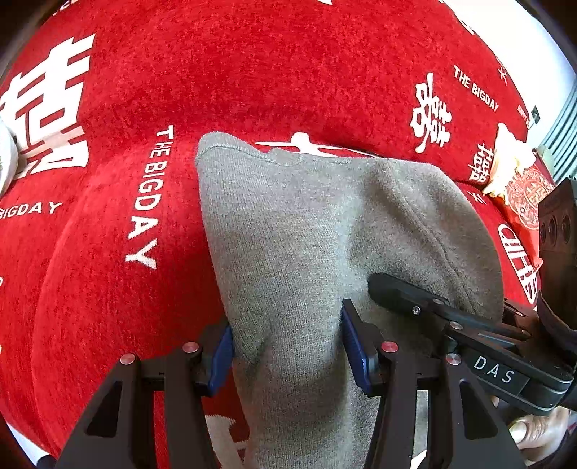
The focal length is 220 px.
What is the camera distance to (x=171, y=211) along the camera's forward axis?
0.709 ft

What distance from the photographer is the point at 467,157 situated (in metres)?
0.493

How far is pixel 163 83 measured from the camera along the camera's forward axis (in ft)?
0.773

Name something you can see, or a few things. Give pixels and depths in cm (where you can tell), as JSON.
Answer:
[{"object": "grey knit garment", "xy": [307, 224], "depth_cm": 12.4}, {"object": "red blanket", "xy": [252, 72], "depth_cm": 26.6}, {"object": "red patterned packet", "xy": [522, 194]}]

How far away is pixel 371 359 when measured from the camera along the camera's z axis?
6.9 cm

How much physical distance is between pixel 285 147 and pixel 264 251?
0.318 metres

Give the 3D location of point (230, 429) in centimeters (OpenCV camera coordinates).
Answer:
(-4.4, 13.5, 11.9)

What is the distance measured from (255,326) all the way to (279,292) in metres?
0.019

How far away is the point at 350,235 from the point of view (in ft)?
0.453

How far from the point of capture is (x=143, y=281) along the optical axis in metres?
0.162

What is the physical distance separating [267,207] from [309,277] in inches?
1.86

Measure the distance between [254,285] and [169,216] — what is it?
6.52 inches

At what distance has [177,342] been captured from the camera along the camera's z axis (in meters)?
0.142

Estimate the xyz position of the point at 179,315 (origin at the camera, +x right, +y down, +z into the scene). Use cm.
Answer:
(-8.8, 5.5, 15.5)

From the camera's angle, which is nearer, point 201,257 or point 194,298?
point 194,298

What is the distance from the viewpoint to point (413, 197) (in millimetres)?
153

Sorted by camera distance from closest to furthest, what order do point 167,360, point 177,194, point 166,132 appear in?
point 167,360 < point 177,194 < point 166,132
